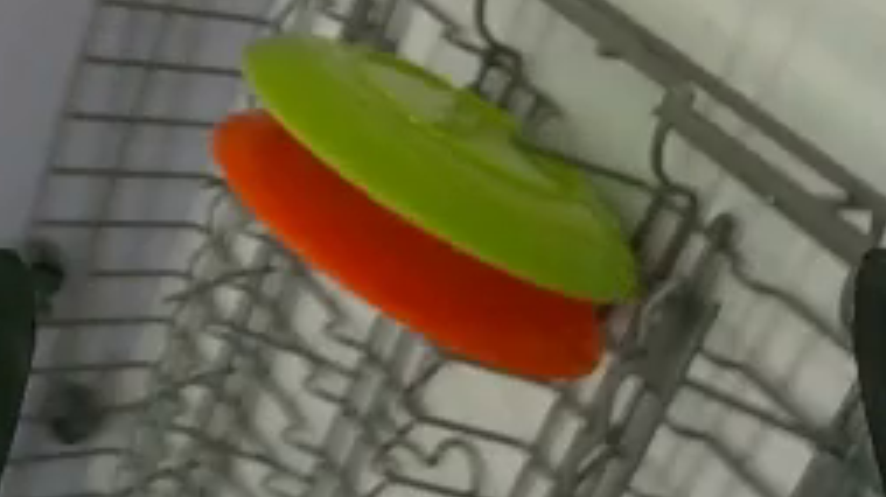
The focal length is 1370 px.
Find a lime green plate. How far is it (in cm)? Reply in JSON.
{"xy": [428, 162], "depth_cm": 38.9}
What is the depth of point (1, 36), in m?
0.581
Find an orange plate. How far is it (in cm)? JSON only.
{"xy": [393, 267], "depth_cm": 38.8}
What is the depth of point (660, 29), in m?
0.486
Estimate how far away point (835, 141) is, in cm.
43.2
